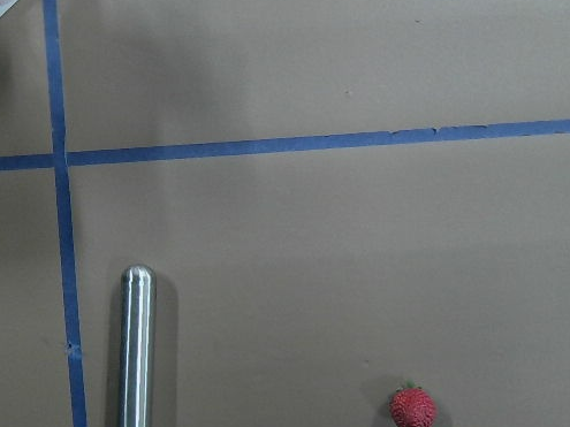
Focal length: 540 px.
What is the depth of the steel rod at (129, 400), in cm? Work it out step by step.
Real span ≈ 2.1 cm
Endpoints: (118, 400), (149, 401)
Span in pixels = sqrt((149 - 118)^2 + (401 - 400)^2) = 31 px
Distance from the camera = focal length * real span / span in pixels = 540 * 2.1 / 31 = 36.6 cm
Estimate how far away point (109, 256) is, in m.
0.38
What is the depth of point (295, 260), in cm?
37.8
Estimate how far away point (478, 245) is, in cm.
37.9
